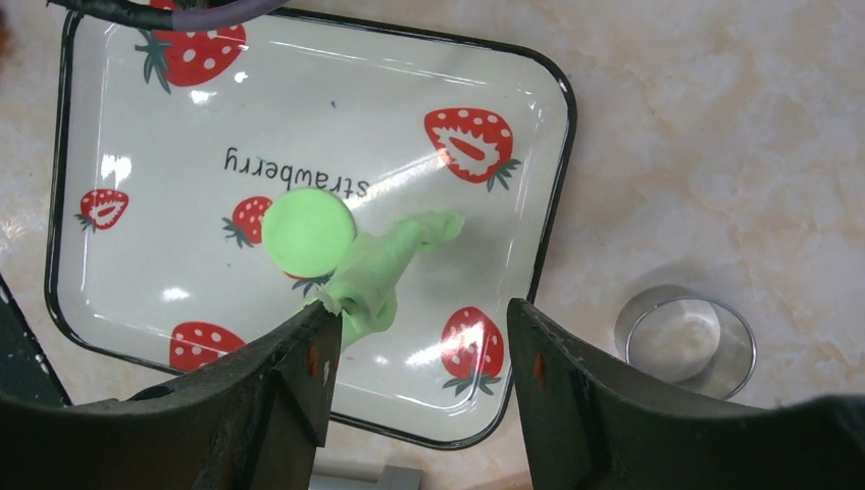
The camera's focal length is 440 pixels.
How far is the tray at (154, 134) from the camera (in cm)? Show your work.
Actual span: about 36.3 cm
Opposite edges: (53, 178), (544, 258)
Span in pixels = sqrt((544 - 53)^2 + (258 - 178)^2) = 497 px
Depth = focal length * actual span / span in pixels = 440 * 36.3 / 497 = 32.1 cm
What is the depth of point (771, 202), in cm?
27.0
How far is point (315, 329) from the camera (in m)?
0.117
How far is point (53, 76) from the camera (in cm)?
32.8
